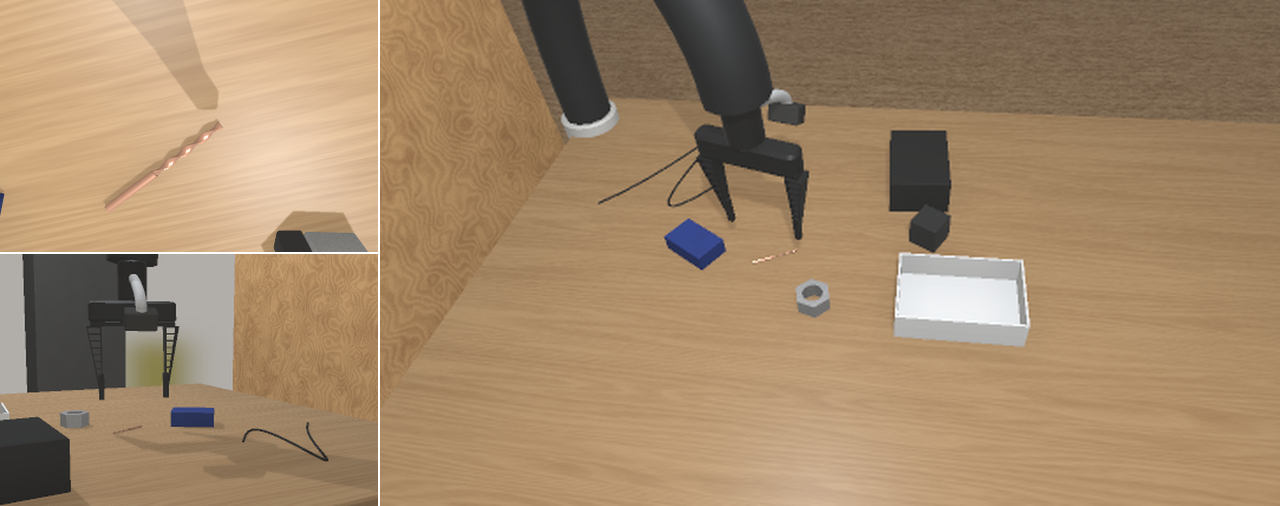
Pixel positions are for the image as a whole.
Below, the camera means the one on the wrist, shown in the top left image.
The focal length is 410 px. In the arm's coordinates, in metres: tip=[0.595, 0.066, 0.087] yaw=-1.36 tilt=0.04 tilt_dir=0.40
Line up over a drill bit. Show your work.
Drill bit: pixel (156, 172)
Spot straight below the gripper: (137, 162)
Gap right in the picture ≈ 0.007 m
Gap up in the picture ≈ -0.004 m
Picture right, in the arm's axes = (cos(yaw), sin(yaw)) = (cos(-1.36), sin(-1.36)) = (0.209, -0.978)
Picture up, in the arm's axes = (-sin(yaw), cos(yaw)) = (0.978, 0.209)
Move = gap right × picture right + gap up × picture up = 0.007 × (0.209, -0.978) + (-0.004) × (0.978, 0.209) = (-0.002, -0.008) m
New position = tip + move = (0.595, 0.066) + (-0.002, -0.008) = (0.593, 0.058) m
Length of the move = √((-0.002)² + (-0.008)²) = 0.008 m
Lined up already (within 0.02 m)? 0.008 < 0.02, so yes
